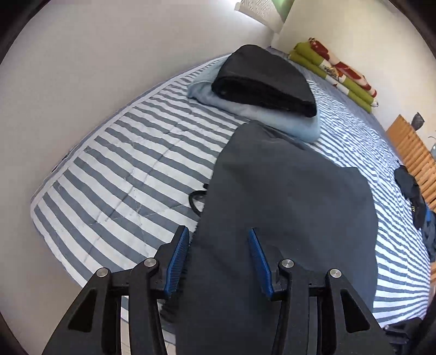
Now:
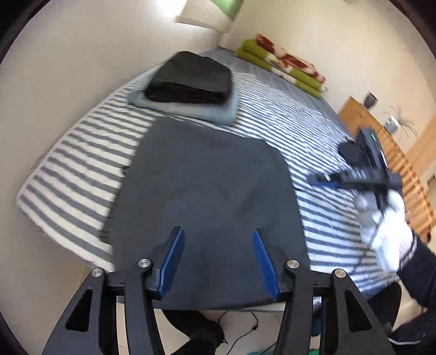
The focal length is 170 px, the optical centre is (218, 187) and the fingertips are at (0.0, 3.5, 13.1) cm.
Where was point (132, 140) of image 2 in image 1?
[198, 149]
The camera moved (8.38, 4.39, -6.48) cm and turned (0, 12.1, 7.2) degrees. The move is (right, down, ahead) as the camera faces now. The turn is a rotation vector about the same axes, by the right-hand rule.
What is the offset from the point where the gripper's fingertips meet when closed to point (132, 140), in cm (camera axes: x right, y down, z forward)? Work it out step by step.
Match in image 1: (198, 149)
Lens distortion: too large to triangulate
Depth by eye ≈ 28.5 cm
Right of the camera ≈ -16.5 cm
Down from the camera ≈ -9.0 cm
Offset = (right, down, depth) - fingertips = (-16.5, -9.0, 28.5) - (0.0, 3.5, 13.1) = (-16.5, -12.5, 15.4) cm
Between the fingers? no
